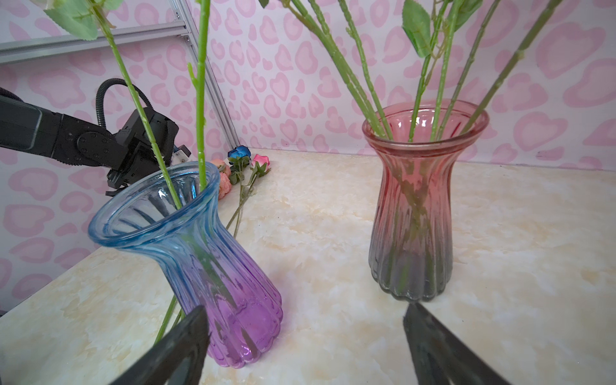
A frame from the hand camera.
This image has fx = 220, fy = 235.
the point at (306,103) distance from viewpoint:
0.653 m
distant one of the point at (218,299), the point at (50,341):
The point at (50,341)
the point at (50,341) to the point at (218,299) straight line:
0.390 m
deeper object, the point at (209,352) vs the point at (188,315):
The point at (209,352)
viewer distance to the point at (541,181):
0.396 m
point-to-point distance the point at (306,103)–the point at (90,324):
0.656 m
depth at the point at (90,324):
0.365 m
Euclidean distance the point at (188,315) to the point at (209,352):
0.214 m
